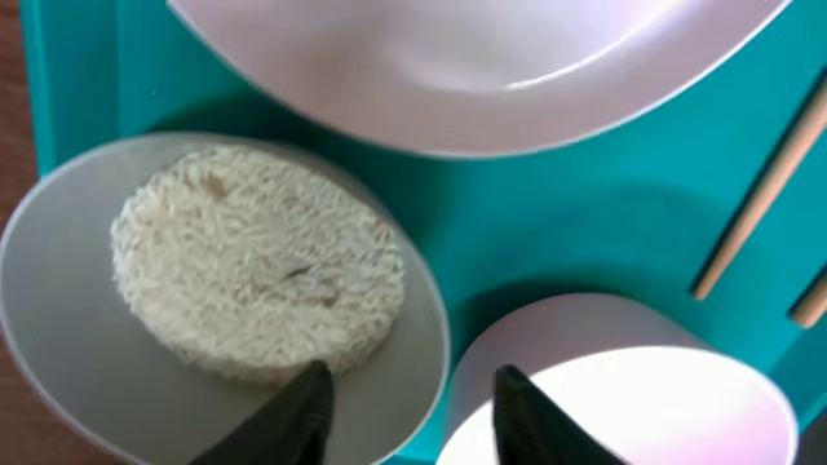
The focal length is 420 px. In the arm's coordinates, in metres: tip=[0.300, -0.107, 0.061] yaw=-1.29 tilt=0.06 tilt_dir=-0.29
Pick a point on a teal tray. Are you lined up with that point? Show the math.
Teal tray: at (596, 215)
Where the gripper would land: (408, 275)
Gap right in the image ≈ 0.067 m
Gap up in the image ≈ 0.016 m
Image right, in the arm's axes = (cos(yaw), sin(yaw)) = (cos(-1.29), sin(-1.29)) = (0.277, -0.961)
Image up, in the arm's axes = (-sin(yaw), cos(yaw)) = (0.961, 0.277)
Move = gap right × image right + gap up × image up = 0.067 × (0.277, -0.961) + 0.016 × (0.961, 0.277) = (0.034, -0.060) m
Goal = tip + move = (0.300, -0.107) + (0.034, -0.060) = (0.334, -0.167) m
Length of the move = √(0.034² + (-0.060)²) = 0.069 m
Lined up (within 0.02 m)? 0.069 ≥ 0.02, so no
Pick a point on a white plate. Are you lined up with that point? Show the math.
White plate: at (458, 78)
Where the gripper would land: (408, 275)
Gap right in the image ≈ 0.014 m
Gap up in the image ≈ 0.062 m
Image right, in the arm's axes = (cos(yaw), sin(yaw)) = (cos(-1.29), sin(-1.29)) = (0.277, -0.961)
Image up, in the arm's axes = (-sin(yaw), cos(yaw)) = (0.961, 0.277)
Move = gap right × image right + gap up × image up = 0.014 × (0.277, -0.961) + 0.062 × (0.961, 0.277) = (0.063, 0.004) m
Goal = tip + move = (0.300, -0.107) + (0.063, 0.004) = (0.363, -0.103) m
Length of the move = √(0.063² + 0.004²) = 0.063 m
Lined up (within 0.02 m)? 0.063 ≥ 0.02, so no
